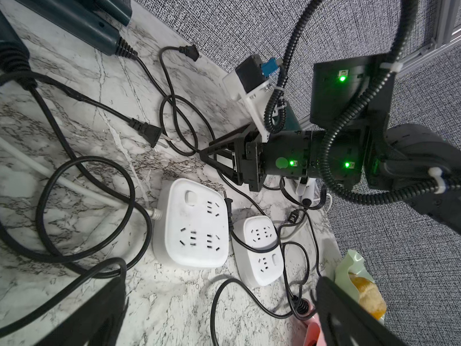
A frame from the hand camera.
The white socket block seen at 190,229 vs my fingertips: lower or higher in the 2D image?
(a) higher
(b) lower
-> a
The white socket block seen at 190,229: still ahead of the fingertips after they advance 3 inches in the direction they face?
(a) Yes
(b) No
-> a
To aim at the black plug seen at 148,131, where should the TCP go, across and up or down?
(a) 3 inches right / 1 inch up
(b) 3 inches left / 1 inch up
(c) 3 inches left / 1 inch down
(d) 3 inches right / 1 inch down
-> b
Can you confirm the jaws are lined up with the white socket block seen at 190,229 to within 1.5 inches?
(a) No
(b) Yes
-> a
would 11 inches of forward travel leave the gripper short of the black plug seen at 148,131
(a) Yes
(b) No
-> b
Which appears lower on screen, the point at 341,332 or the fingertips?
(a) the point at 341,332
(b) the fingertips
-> a
